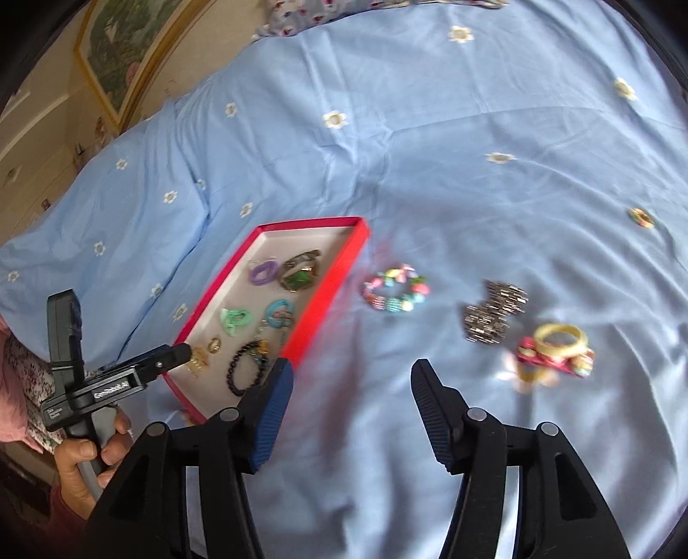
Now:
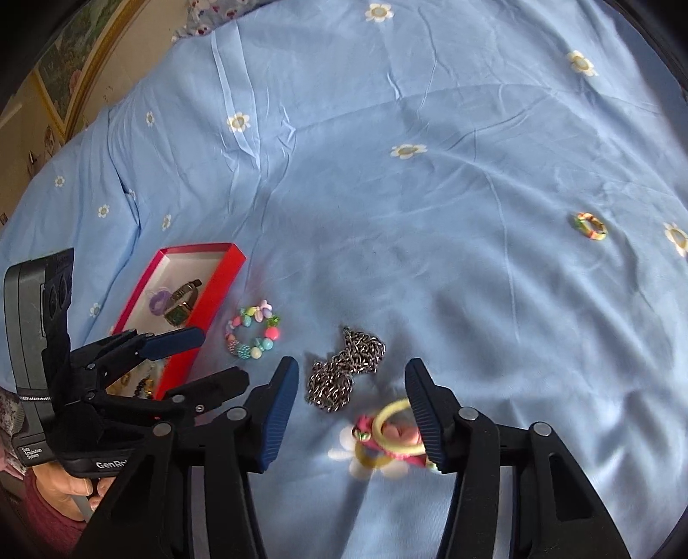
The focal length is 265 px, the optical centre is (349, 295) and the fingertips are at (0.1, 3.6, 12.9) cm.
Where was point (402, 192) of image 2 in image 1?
[508, 188]
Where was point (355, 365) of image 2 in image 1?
[506, 307]
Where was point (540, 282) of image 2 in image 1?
[617, 252]
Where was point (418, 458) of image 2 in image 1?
[568, 365]
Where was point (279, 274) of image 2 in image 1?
[410, 246]
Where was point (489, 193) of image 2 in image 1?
[572, 193]
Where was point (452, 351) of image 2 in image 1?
[571, 295]
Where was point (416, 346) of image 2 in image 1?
[548, 292]
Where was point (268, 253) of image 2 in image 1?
[389, 231]
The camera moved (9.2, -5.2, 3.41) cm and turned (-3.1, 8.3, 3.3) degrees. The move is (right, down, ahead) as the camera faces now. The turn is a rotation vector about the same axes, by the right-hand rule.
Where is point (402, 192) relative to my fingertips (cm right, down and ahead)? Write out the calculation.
Match in image 1: (508, 188)
Lens distortion: too large to triangulate
Estimated depth ≈ 23.9 cm
Right of the camera ≈ 5.1 cm
Down from the camera ≈ -9.9 cm
Offset = (right, down, depth) - fingertips = (5.1, -9.9, 23.9) - (0.1, 3.6, 12.9) = (5.0, -13.5, 11.0) cm
Between the fingers? no
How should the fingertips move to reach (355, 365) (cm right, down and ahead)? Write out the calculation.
Match in image 1: (506, 307)
Lens distortion: too large to triangulate
Estimated depth ≈ 16.6 cm
Right of the camera = (x - centre x) × depth / focal length = (355 - 349) × 16.6 / 265 = 0.4 cm
Down from the camera = (y - centre y) × depth / focal length = (365 - 295) × 16.6 / 265 = 4.4 cm
Offset = (right, down, depth) - fingertips = (0.4, 4.4, 16.6) - (0.1, 3.6, 12.9) = (0.3, 0.8, 3.7) cm
Between the fingers? no
